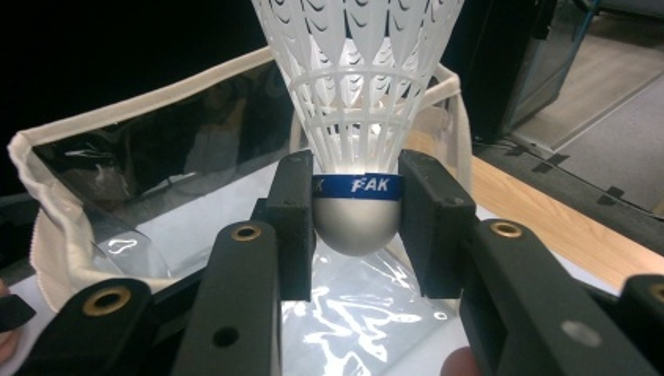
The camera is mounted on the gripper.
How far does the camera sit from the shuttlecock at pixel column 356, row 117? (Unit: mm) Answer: 94 mm
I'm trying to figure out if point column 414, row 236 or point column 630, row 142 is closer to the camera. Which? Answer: point column 414, row 236
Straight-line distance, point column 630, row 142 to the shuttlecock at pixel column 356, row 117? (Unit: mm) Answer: 2102 mm
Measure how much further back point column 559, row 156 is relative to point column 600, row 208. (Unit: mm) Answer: 239 mm
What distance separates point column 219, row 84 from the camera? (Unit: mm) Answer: 250 mm
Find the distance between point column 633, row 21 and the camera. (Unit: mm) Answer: 2830 mm
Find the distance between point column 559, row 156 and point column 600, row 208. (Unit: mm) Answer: 328 mm
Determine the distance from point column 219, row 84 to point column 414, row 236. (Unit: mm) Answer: 210 mm
